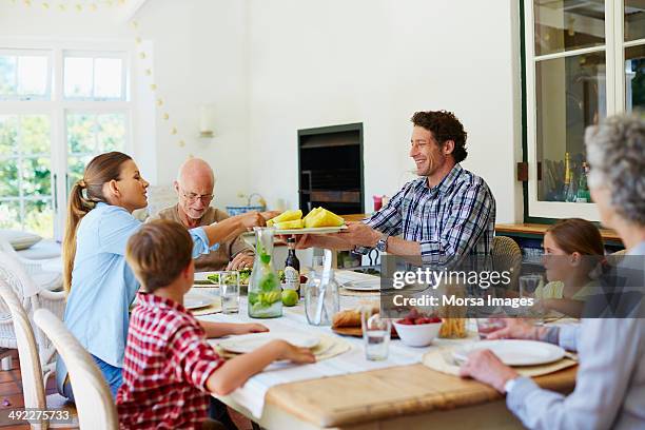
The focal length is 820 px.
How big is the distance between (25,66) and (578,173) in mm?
5187

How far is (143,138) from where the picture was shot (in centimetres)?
765

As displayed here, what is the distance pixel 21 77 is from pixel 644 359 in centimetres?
684

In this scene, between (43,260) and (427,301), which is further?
(43,260)

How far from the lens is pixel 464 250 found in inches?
129

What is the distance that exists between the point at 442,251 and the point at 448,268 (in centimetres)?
9

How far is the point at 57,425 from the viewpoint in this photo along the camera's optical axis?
276 centimetres

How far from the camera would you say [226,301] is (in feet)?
8.52

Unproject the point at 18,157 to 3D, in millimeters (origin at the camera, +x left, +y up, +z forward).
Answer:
(2755, 520, 7398)

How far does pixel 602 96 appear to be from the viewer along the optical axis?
160 inches

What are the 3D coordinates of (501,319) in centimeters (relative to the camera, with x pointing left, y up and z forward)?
(-46, -27, 212)

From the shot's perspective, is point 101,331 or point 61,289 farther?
point 61,289

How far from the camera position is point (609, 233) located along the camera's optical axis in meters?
3.67

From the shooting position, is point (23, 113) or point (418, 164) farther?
point (23, 113)

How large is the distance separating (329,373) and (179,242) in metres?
0.48

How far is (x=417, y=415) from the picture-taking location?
1.64 meters

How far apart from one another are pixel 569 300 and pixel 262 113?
554 cm

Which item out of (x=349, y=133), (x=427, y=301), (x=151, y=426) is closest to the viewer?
(x=151, y=426)

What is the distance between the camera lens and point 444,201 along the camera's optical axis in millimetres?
3412

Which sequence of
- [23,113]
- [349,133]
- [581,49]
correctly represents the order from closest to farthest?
[581,49]
[349,133]
[23,113]

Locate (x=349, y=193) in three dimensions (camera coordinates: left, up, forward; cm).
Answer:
(-20, 16, 614)

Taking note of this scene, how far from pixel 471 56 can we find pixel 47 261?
11.5 ft

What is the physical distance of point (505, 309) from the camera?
245 centimetres
